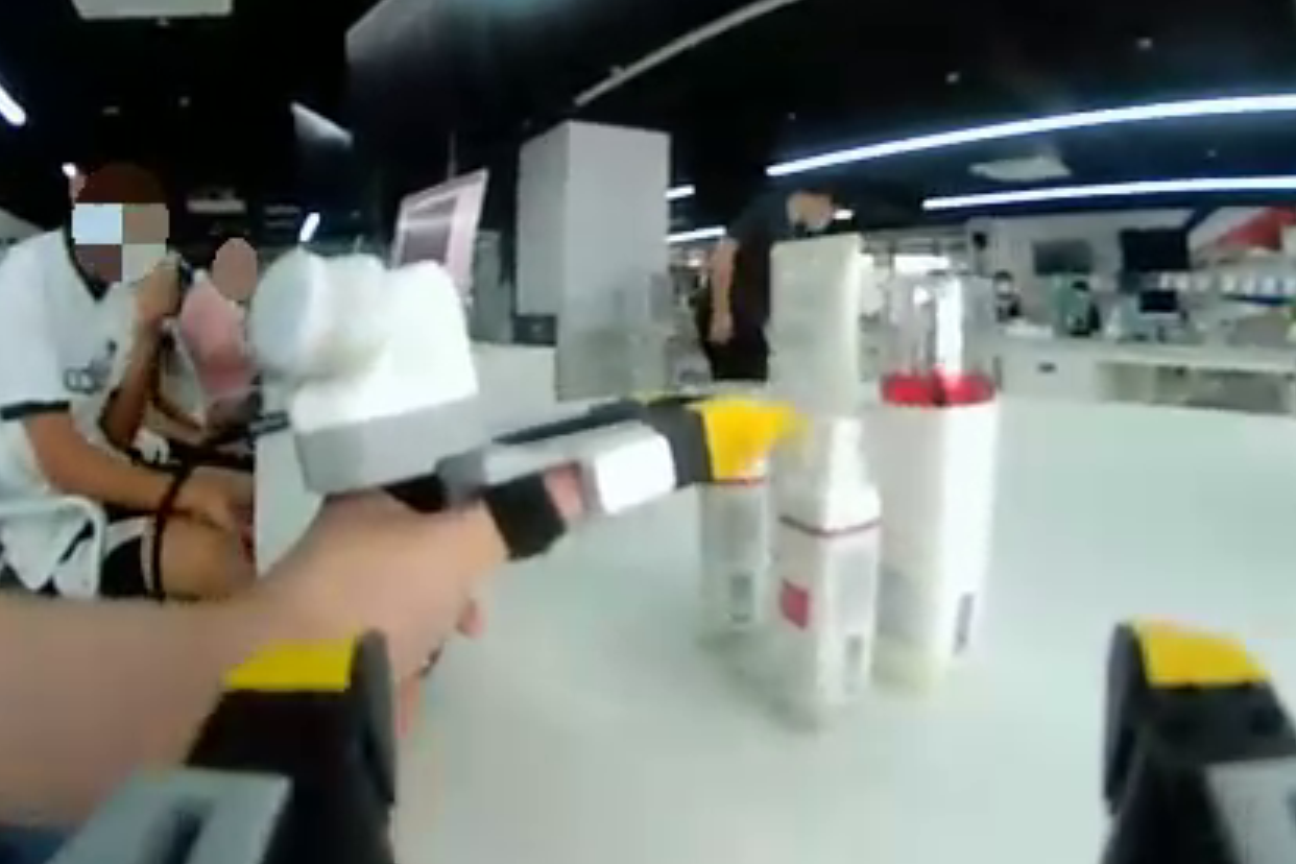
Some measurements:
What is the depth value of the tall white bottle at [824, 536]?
Approximately 20.9 cm.

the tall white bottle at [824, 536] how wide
Approximately 3.5 cm.

